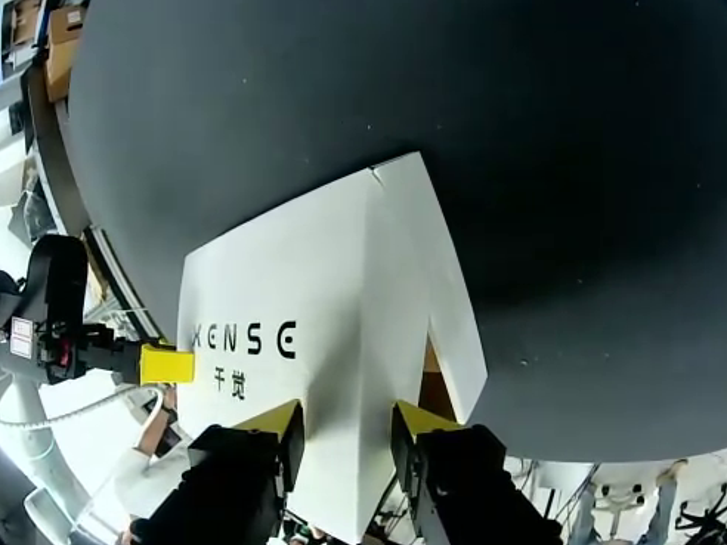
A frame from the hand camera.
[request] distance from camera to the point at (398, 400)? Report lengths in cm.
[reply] 10.7 cm
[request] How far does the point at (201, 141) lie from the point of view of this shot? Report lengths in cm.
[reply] 20.6 cm
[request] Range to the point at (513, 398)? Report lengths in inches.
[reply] 7.0 in
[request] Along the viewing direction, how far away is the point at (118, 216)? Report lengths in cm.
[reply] 41.9 cm
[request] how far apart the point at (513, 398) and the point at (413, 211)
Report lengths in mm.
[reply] 142 mm
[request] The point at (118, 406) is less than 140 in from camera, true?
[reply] yes
